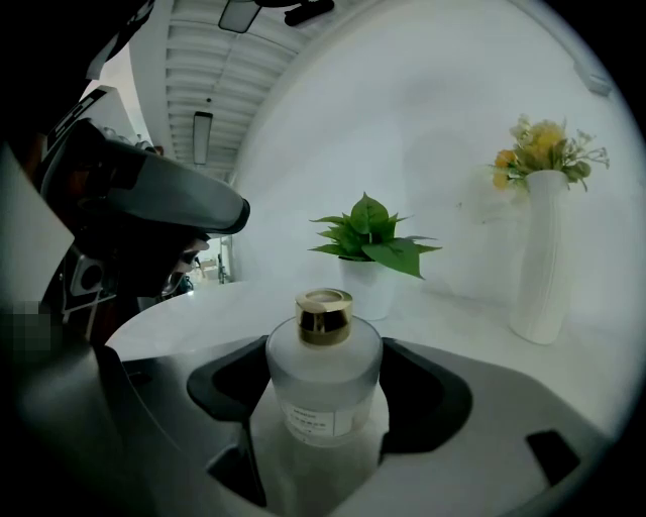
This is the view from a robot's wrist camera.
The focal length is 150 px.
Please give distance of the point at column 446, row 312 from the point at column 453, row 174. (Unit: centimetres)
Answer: about 32.1 cm
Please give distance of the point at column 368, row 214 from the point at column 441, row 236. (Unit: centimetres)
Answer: about 25.4 cm
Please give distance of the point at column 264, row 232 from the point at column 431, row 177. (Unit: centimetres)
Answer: about 119.0 cm
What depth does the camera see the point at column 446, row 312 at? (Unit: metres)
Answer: about 0.251 m
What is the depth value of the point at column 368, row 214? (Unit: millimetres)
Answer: about 203 mm
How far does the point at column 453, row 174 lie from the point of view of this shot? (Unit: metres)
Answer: about 0.273 m
